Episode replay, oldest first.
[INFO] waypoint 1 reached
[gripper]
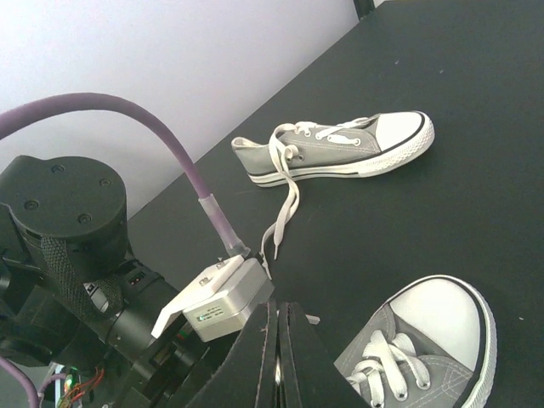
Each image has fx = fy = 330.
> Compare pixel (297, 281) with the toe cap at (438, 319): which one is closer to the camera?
The toe cap at (438, 319)
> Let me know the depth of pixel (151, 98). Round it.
24 inches
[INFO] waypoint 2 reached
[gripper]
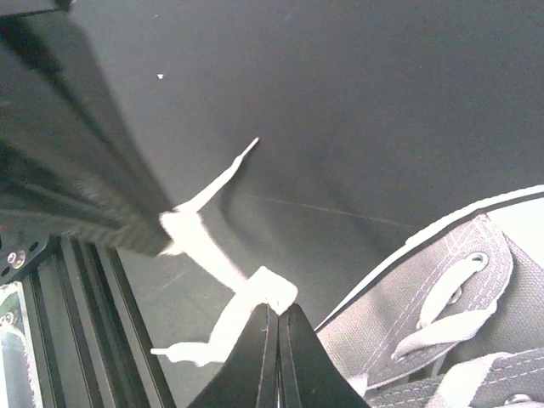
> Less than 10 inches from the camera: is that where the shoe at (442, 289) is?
Yes
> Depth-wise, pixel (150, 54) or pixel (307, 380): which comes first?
Pixel (307, 380)
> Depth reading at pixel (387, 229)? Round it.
7 inches
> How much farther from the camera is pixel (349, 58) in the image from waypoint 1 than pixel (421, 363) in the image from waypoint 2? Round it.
19 inches
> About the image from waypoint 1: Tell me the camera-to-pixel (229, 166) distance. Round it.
22 inches
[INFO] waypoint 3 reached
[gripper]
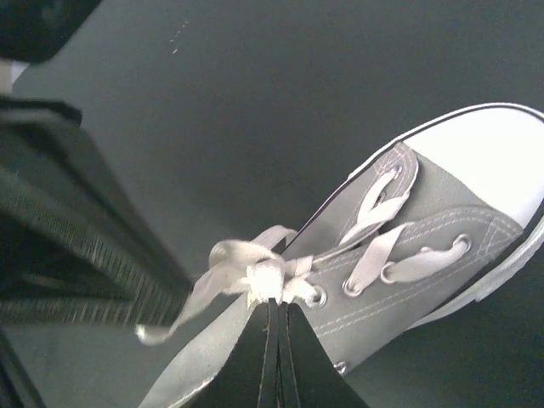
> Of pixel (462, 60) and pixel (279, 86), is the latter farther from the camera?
Yes
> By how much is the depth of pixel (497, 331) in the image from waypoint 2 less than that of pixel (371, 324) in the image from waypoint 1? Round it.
5 inches
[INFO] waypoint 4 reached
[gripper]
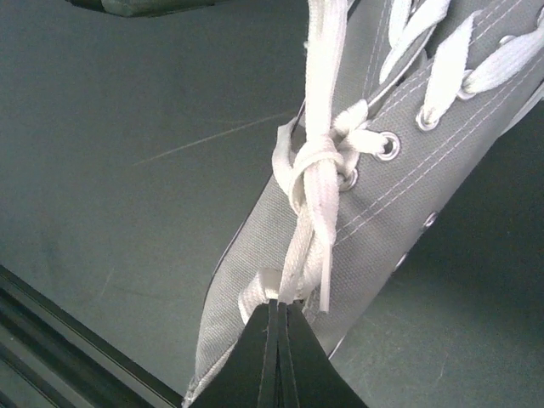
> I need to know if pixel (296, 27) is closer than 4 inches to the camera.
No
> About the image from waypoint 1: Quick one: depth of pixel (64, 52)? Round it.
20 inches
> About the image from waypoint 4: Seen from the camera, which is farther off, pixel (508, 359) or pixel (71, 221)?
Pixel (71, 221)
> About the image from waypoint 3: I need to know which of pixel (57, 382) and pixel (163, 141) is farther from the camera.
Pixel (163, 141)
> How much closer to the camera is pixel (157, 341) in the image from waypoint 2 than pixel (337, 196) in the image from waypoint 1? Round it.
8 inches
